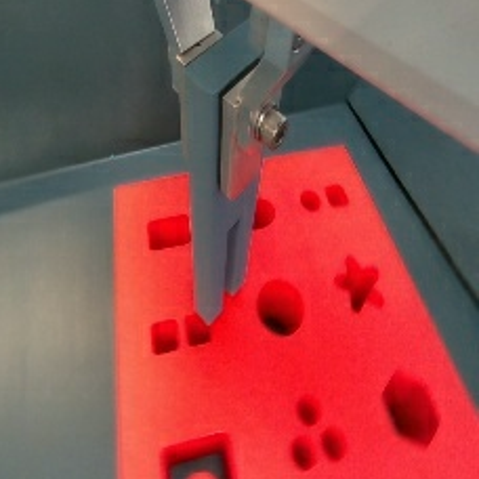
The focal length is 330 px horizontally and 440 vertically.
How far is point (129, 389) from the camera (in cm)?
21.8
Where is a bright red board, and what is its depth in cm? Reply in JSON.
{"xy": [328, 368], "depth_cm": 22.5}
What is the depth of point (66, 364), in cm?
27.5
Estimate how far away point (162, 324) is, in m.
0.242
